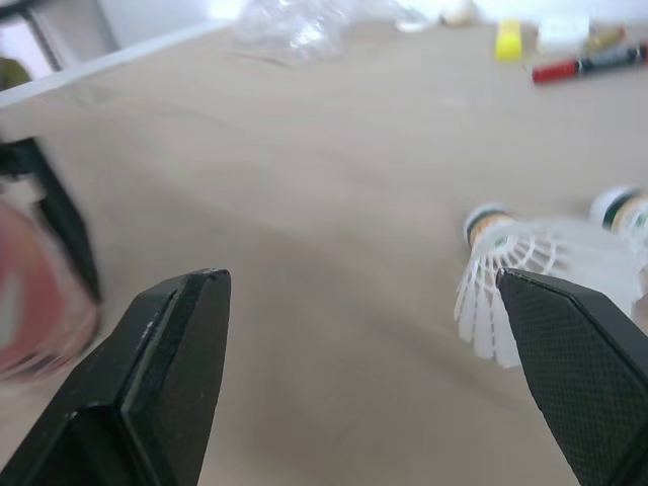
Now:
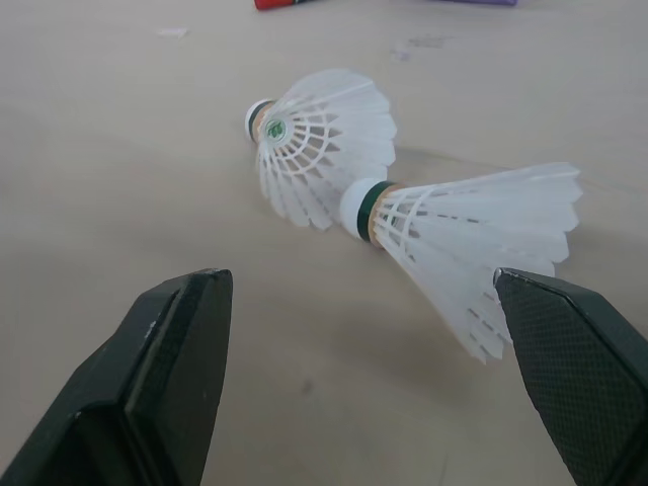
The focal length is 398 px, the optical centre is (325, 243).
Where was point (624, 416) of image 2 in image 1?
on the gripper
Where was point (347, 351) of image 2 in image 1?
out of view
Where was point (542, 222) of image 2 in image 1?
out of view
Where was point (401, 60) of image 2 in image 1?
out of view
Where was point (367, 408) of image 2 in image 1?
out of view
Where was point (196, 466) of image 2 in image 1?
on the gripper
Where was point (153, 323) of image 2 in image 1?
on the gripper
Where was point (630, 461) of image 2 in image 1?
on the gripper
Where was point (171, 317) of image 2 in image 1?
on the gripper
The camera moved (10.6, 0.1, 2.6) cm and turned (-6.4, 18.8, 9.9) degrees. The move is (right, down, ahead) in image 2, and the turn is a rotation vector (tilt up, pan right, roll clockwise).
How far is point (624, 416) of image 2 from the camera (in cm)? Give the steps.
Same point in image 1: it moves with the camera, so can't triangulate
Estimated depth ≈ 5.9 cm
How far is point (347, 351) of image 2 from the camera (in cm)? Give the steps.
Same point in image 1: out of view, so can't triangulate
Estimated depth ≈ 12.0 cm
